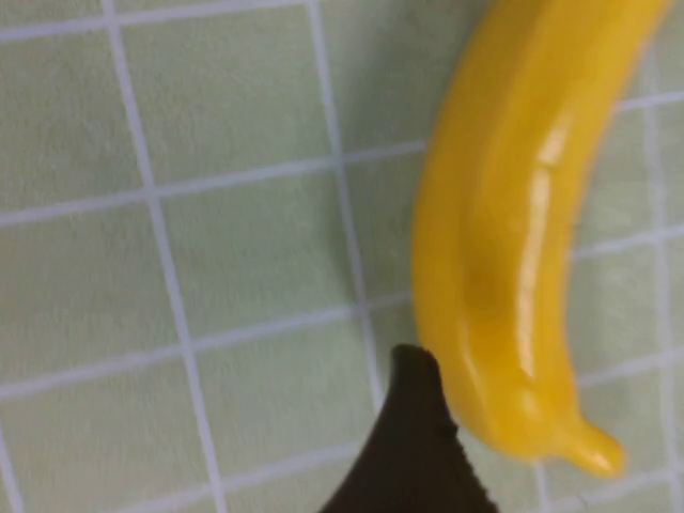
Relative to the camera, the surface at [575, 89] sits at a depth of 15.6 cm.
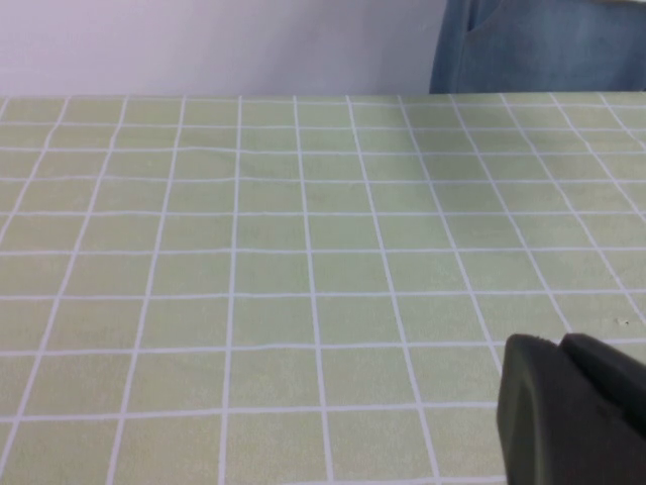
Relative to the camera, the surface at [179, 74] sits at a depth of 71.5 cm.
